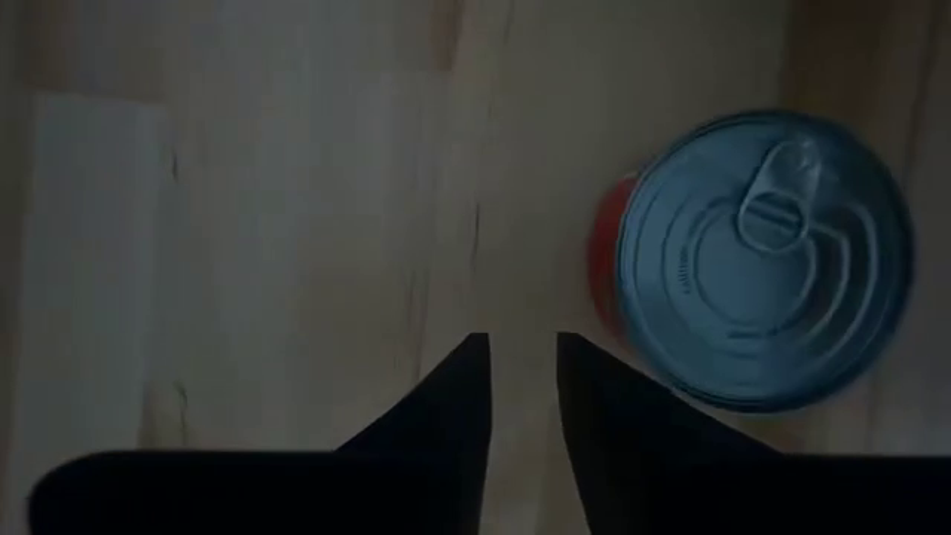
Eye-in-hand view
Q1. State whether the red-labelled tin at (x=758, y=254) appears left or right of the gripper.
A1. Right.

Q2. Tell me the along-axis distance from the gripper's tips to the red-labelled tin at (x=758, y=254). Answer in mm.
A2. 34 millimeters.

